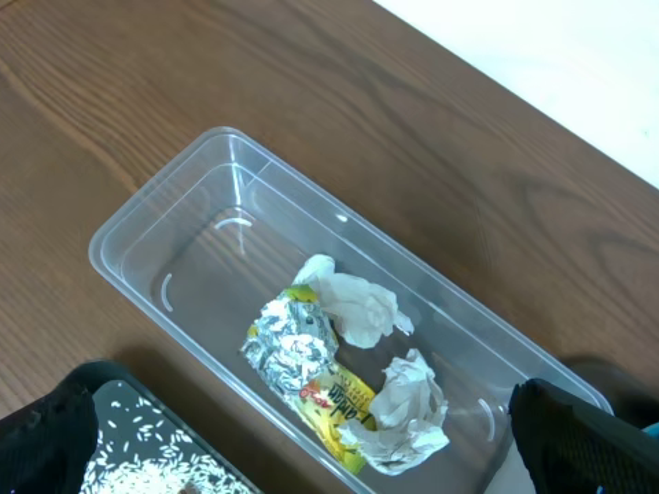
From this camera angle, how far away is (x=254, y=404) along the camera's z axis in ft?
1.08

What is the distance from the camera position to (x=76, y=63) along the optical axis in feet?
1.40

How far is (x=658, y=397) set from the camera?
1.274 ft

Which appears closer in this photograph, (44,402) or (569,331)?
(44,402)

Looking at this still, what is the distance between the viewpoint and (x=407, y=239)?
40.8 centimetres

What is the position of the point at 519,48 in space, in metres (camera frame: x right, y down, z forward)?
(0.191, -0.200, 0.460)

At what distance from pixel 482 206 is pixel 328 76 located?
0.21 m

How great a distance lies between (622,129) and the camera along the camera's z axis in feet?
1.49

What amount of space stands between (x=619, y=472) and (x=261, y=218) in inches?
13.41

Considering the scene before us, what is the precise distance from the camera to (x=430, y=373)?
33.6 cm

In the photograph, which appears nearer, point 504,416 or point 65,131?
point 504,416

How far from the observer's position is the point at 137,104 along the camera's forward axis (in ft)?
1.37

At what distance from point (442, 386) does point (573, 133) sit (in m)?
0.31

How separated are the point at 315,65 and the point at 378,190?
0.520 ft

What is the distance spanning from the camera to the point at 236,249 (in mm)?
379

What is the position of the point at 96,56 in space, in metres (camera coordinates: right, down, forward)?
(-0.235, -0.192, 0.433)

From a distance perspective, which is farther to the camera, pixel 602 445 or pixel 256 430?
pixel 256 430

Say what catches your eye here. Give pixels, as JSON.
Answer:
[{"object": "clear tub", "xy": [175, 218]}]
